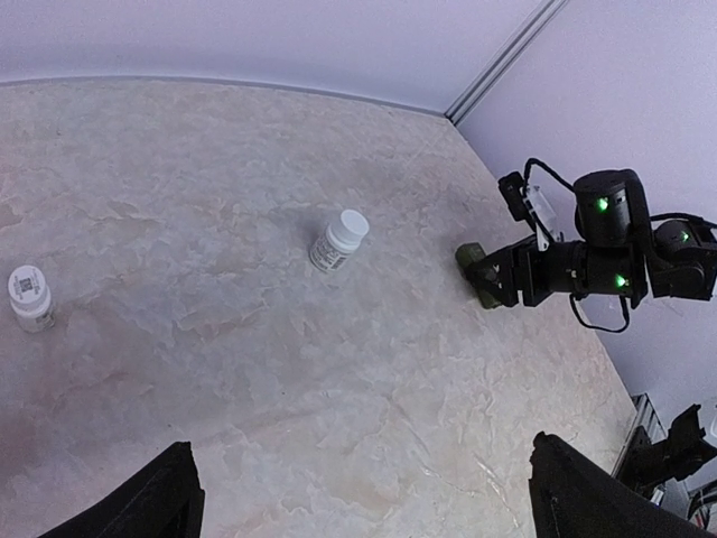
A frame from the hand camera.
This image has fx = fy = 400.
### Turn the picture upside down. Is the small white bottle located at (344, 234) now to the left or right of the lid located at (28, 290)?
left

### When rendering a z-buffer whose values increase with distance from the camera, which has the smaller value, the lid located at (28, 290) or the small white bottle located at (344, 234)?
the lid

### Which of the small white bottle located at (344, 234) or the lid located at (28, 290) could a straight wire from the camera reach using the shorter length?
the lid

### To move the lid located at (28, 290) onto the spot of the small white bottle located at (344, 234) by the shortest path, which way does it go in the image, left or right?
right

